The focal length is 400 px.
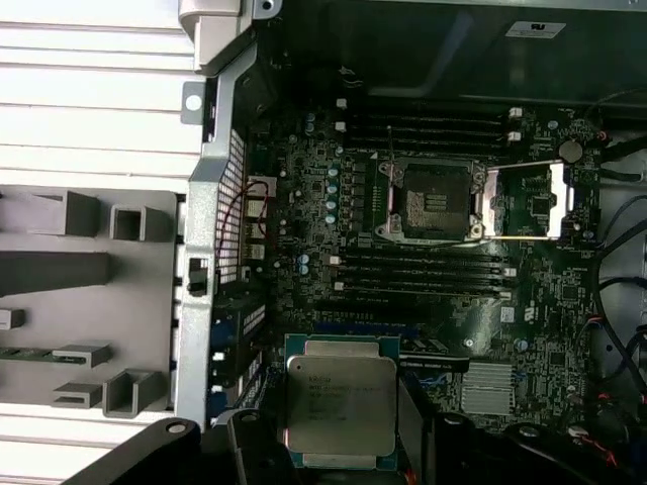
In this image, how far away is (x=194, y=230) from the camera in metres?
0.207

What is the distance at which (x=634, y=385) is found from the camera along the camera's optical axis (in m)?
0.341

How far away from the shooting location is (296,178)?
35.9cm

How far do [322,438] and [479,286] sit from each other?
241 millimetres

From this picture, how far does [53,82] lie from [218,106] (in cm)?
27.3

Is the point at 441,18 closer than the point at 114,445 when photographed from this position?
Yes

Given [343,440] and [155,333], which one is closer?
[343,440]

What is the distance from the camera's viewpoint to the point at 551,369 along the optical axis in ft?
1.143

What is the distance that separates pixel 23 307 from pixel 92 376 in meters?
0.093

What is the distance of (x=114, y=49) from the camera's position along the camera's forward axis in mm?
383

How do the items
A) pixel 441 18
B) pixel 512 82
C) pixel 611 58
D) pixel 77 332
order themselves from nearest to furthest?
pixel 441 18
pixel 611 58
pixel 512 82
pixel 77 332

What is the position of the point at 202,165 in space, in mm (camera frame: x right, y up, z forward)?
(-65, 46, 217)

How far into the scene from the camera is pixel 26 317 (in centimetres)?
37.6

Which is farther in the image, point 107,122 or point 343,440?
point 107,122

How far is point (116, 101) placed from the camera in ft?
1.253

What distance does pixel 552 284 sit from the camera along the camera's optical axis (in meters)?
0.350

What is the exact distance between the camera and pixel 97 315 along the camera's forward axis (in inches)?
14.75

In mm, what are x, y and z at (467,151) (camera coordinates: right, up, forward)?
(129, 88, 352)

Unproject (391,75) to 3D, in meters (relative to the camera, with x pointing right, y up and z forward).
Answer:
(0.057, 0.142, 0.323)

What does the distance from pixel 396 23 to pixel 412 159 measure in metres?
0.127

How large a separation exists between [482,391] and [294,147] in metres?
0.270

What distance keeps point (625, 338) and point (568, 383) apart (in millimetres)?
71

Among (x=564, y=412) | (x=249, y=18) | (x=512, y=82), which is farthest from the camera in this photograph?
(x=564, y=412)
